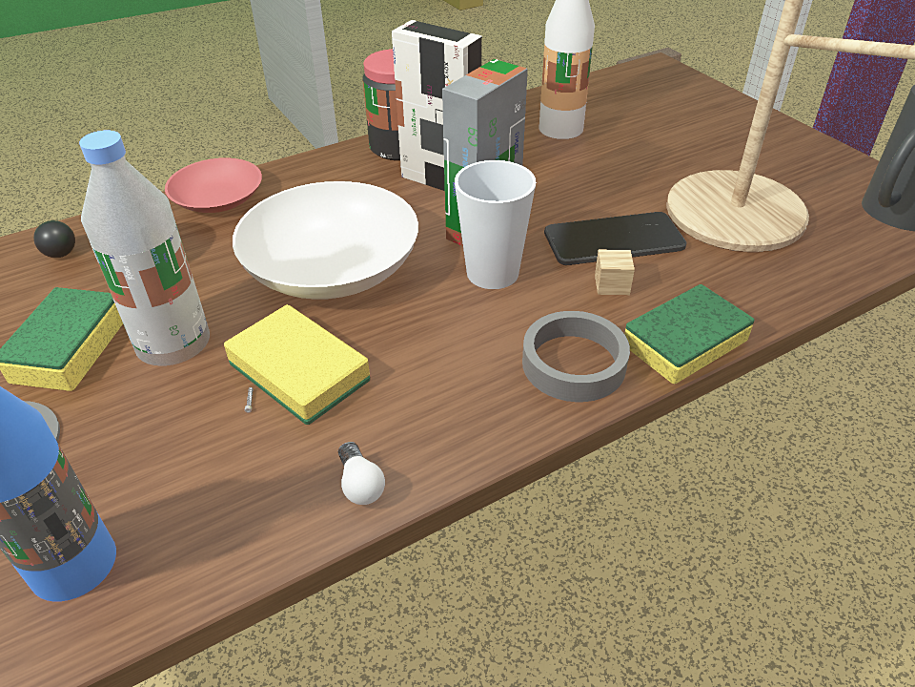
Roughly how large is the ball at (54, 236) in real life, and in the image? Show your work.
Real size ≈ 3.8 cm
Edges: (54, 220), (54, 257)
Size in the image = 257 − 220 = 37 px
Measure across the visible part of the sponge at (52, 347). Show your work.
Real size ≈ 10.6 cm
Edges: (25, 384), (95, 291)
Size in the image = √((95 − 25)² + (384 − 291)²) = 116 px
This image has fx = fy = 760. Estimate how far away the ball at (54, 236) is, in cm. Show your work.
Depth = focal length × real size / size in the image = 760 × 3.8 / 37 = 78.1 cm
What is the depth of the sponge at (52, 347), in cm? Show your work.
Depth = focal length × real size / size in the image = 760 × 10.6 / 116 = 69.4 cm
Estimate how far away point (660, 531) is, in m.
1.476
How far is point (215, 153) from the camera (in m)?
2.590
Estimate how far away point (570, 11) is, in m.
0.907
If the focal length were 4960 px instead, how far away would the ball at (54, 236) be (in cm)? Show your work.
Depth = focal length × real size / size in the image = 4960 × 3.8 / 37 = 509.4 cm
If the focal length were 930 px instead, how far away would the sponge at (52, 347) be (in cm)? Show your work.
Depth = focal length × real size / size in the image = 930 × 10.6 / 116 = 85.0 cm
